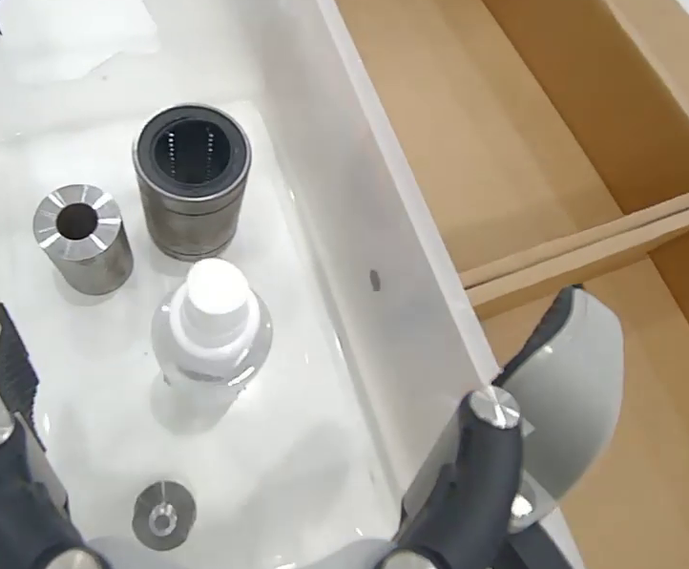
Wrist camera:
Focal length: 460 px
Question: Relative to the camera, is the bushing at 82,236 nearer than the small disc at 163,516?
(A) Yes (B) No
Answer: B

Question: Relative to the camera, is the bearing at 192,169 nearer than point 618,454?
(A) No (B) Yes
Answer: B

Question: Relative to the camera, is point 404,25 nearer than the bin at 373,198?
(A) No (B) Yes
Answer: A

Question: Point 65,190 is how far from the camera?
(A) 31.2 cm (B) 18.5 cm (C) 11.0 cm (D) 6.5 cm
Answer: B

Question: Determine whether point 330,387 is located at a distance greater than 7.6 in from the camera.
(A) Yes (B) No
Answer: A

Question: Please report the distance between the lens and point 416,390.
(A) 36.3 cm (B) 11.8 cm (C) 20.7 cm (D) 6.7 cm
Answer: C

